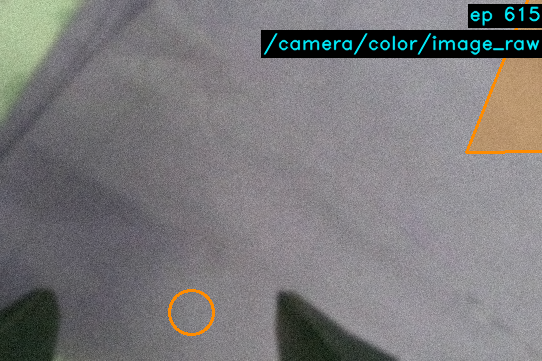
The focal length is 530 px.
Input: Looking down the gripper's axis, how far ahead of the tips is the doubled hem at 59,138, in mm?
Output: 50
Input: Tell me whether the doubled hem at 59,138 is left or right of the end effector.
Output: left
